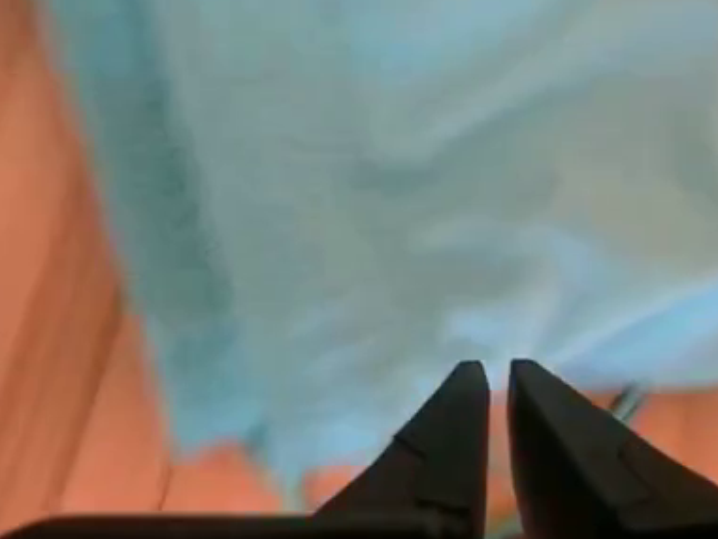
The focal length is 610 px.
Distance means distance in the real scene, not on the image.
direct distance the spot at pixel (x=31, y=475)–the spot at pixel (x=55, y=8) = 0.141 m
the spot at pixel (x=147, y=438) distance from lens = 0.197 m
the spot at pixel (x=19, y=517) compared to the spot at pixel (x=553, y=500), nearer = The spot at pixel (x=553, y=500)
